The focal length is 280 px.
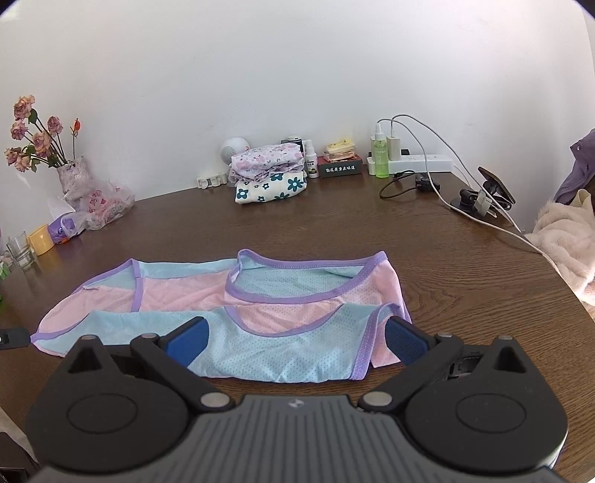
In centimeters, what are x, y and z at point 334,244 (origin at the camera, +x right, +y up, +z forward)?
(5.1, 1.0, 39.0)

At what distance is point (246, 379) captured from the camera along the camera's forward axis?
0.220 m

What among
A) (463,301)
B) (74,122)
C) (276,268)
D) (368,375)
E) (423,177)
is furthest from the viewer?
(74,122)

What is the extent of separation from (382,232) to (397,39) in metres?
0.562

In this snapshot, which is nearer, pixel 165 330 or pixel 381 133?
pixel 165 330

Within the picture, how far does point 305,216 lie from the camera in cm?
48.7

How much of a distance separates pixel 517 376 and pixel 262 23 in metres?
0.834

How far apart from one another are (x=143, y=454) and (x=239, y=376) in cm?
19.4

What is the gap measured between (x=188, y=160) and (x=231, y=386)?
29.67 inches

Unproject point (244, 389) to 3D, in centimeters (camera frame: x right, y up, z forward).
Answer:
(-4.5, -11.6, 21.1)

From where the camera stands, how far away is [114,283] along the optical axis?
1.271 ft

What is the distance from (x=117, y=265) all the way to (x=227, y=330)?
0.336 metres

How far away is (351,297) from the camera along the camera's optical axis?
0.928ft

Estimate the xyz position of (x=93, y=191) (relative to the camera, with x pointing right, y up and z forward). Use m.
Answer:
(-0.716, 0.212, 0.768)

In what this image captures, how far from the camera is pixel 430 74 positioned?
1.868ft

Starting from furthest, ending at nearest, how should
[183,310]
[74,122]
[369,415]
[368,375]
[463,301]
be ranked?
[74,122] > [183,310] > [463,301] > [368,375] > [369,415]

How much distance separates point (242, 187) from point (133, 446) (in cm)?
57.7

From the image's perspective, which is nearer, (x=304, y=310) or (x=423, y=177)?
(x=304, y=310)

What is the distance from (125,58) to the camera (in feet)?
2.007

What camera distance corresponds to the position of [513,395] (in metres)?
0.045

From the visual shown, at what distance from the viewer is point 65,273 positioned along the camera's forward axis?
0.471 m

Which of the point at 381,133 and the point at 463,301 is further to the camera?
the point at 381,133

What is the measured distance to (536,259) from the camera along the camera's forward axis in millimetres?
273
